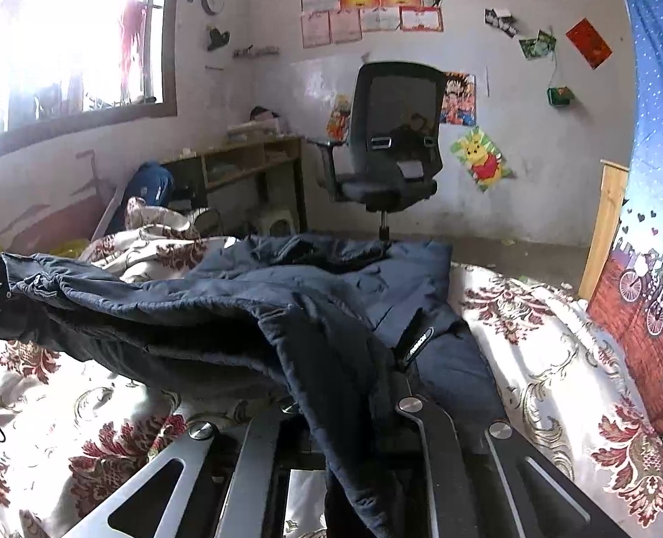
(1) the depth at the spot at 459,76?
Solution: around 1.492 meters
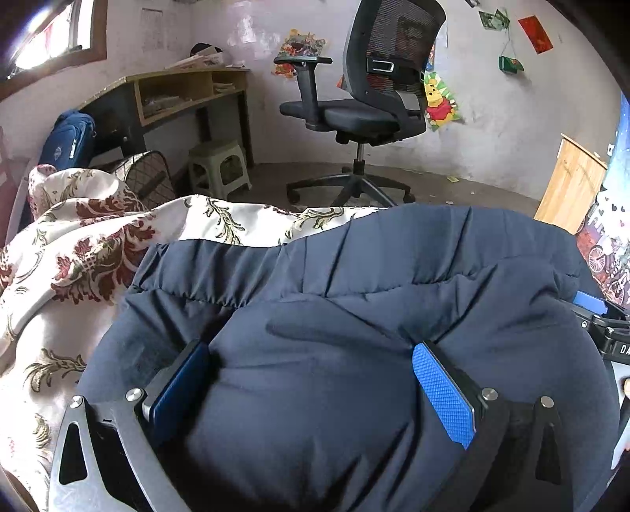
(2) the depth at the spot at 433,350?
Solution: around 0.099 meters
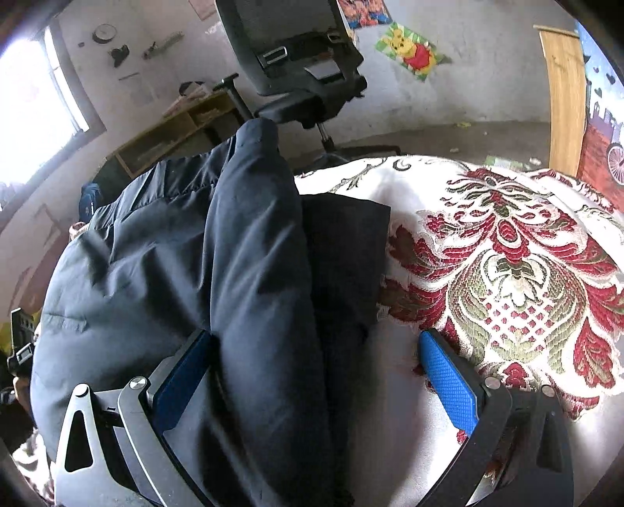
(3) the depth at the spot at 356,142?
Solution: around 1.506 meters
